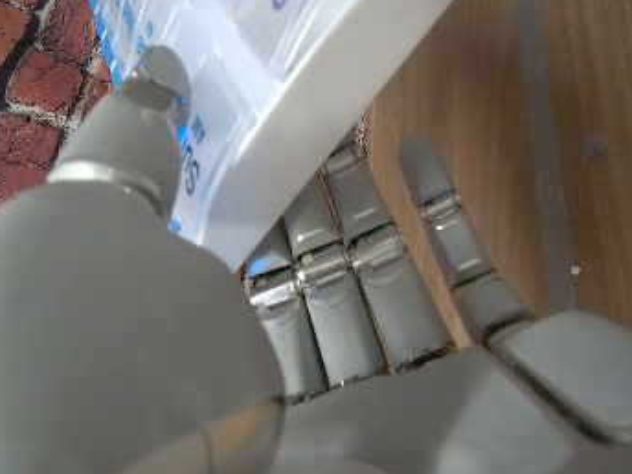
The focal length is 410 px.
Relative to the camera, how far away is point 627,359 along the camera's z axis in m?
0.06

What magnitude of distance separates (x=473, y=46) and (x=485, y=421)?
394 mm

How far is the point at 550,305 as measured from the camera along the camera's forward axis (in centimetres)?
25.7

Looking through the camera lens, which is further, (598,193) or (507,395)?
(598,193)

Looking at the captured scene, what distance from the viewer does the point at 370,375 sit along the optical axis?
104 mm

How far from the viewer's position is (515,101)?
1.064 ft

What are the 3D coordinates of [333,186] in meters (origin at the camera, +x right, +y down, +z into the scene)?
(0.005, -0.014, 0.129)

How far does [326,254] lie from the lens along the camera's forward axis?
121 millimetres

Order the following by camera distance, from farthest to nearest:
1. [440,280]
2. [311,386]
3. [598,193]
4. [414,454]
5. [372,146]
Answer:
[372,146] → [440,280] → [598,193] → [311,386] → [414,454]

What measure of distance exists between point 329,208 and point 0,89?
459 mm

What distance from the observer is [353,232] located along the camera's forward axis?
0.12 m

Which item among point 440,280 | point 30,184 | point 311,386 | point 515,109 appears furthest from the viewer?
point 30,184

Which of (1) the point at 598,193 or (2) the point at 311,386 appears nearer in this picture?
(2) the point at 311,386

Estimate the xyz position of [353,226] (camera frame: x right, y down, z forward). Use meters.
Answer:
(0.011, -0.002, 0.122)

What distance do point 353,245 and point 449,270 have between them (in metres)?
0.03

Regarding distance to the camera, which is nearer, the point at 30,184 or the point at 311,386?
the point at 311,386

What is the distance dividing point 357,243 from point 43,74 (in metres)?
0.48

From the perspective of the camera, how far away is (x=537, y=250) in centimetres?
27.5

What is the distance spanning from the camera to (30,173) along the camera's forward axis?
40.6 centimetres

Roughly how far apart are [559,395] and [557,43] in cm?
30.5

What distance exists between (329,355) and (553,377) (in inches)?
2.23

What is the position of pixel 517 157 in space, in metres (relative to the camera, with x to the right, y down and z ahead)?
(0.147, -0.052, 0.311)

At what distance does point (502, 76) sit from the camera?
34.3 cm
